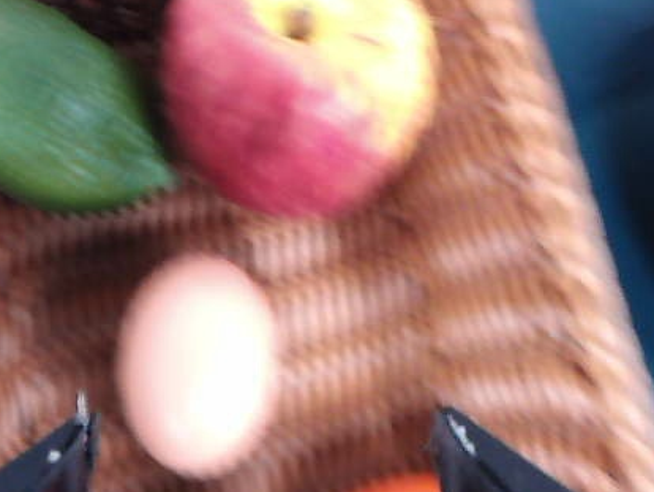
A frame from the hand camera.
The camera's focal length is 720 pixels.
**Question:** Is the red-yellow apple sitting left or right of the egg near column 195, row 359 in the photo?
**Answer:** right

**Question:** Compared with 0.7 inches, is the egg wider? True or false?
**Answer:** true

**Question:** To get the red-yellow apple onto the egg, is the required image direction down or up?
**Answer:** down

